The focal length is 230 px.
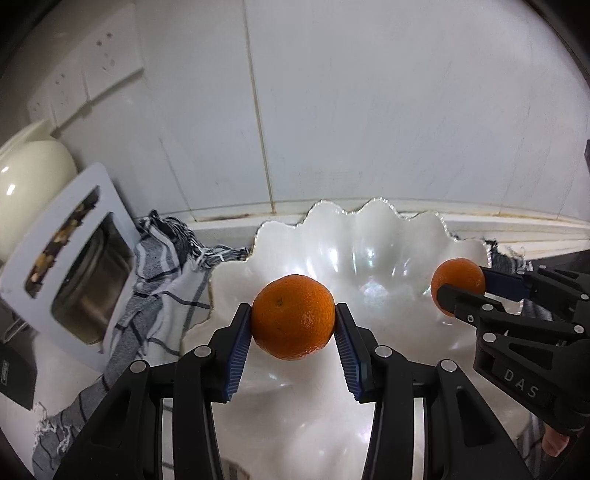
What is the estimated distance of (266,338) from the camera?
101 mm

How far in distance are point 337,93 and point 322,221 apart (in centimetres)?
12.6

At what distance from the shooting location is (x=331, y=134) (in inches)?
7.63

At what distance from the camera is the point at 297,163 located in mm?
218

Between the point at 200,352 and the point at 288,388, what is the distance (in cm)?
11.8

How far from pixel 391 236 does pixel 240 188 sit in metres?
0.173

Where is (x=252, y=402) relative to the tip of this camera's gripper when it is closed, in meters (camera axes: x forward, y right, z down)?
(0.006, -0.029, 0.075)

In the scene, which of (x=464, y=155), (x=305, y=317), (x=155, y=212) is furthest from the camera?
(x=155, y=212)

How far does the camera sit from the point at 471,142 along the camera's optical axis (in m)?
0.175

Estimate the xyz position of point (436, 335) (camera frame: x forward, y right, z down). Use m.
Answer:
(0.176, 0.138, 0.081)

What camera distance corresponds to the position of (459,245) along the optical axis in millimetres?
189

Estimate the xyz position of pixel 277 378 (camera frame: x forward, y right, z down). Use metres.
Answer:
(0.163, -0.012, 0.103)

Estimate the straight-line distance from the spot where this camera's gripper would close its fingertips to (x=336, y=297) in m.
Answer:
0.096

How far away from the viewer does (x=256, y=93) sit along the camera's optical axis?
0.165 metres

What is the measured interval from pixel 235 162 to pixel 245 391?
0.210 metres

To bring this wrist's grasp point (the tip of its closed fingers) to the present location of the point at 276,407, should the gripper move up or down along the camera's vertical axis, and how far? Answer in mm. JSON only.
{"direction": "down", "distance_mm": 84}

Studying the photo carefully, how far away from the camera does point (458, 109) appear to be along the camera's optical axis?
0.152m

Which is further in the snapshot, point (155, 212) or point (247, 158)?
point (155, 212)

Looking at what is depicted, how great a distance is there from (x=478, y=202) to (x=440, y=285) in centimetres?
20.1

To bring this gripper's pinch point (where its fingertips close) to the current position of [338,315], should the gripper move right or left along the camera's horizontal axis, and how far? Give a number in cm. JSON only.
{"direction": "right", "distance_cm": 2.3}

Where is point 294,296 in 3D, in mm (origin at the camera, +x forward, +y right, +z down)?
(106, 1, 21)

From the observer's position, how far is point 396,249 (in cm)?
22.5

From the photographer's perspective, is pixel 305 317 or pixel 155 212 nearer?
pixel 305 317

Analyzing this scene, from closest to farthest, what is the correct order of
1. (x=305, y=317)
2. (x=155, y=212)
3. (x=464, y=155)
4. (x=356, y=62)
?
1. (x=305, y=317)
2. (x=356, y=62)
3. (x=464, y=155)
4. (x=155, y=212)

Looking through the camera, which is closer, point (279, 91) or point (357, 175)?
point (279, 91)

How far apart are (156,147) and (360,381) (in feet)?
0.877

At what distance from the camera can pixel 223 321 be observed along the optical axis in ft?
0.524
